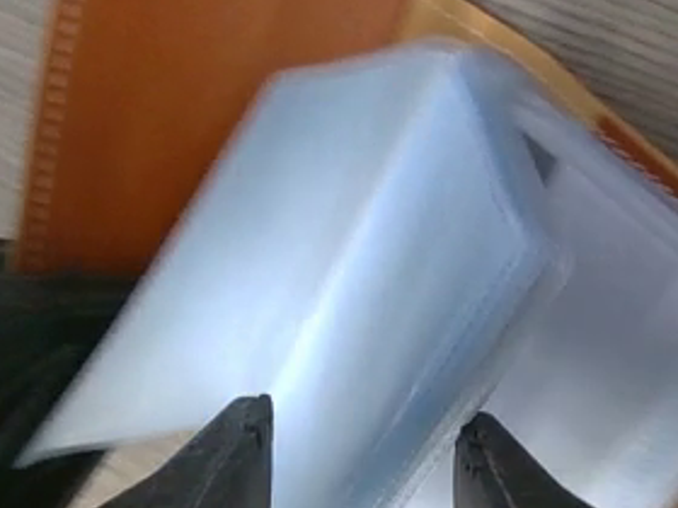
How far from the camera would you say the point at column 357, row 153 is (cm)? 14.9 cm.
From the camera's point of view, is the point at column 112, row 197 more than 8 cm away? Yes.
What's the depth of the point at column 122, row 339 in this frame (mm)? 169 mm.
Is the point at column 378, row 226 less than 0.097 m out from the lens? No.
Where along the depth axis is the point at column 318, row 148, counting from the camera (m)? 0.154 m.
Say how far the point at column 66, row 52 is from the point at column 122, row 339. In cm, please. 5.0 cm.
